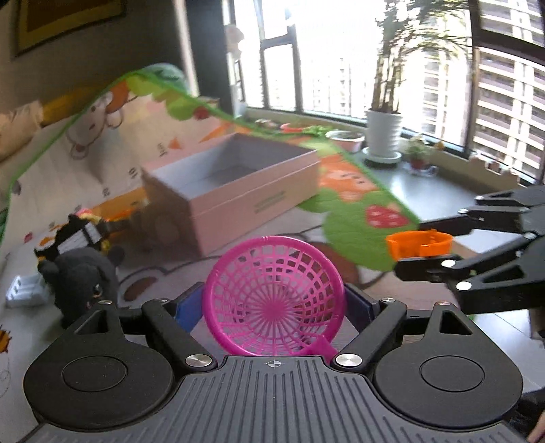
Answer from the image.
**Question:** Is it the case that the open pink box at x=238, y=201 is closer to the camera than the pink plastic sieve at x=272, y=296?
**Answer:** no

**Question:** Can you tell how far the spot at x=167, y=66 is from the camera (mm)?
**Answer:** 735 millimeters

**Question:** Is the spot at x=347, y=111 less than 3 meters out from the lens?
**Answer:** yes

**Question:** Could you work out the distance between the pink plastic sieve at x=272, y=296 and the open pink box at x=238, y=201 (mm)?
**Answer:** 183 millimeters

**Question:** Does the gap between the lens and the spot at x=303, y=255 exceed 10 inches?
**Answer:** no

